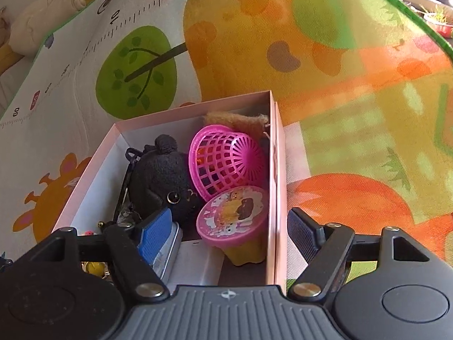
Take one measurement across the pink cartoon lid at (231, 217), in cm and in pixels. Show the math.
True span: about 4.9 cm
Edges: (199, 234), (268, 200)
Span in pixels = sqrt((268 - 199)^2 + (234 - 200)^2) = 77 px
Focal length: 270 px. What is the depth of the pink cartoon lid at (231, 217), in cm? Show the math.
Depth = focal length * true span / span in pixels = 270 * 4.9 / 77 = 17.2 cm
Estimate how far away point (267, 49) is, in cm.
29.2
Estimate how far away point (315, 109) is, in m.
0.290
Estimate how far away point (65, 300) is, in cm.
4.6
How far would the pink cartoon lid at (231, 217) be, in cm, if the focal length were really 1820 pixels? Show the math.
Depth = focal length * true span / span in pixels = 1820 * 4.9 / 77 = 115.8 cm
